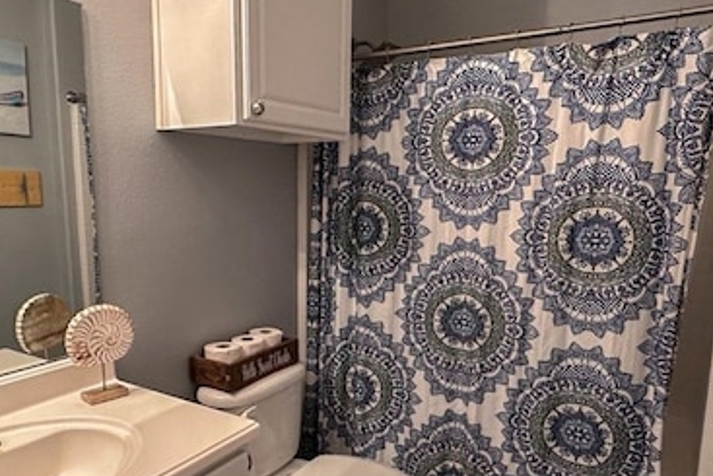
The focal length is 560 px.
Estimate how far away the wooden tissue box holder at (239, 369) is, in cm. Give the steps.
Edges: (190, 377), (299, 359)
Physical span ~ 33.7 cm
Span in the image = sqrt((299 - 190)**2 + (377 - 359)**2) = 110 px
Depth = focal length * physical span / span in the image = 560 * 33.7 / 110 = 171.6 cm
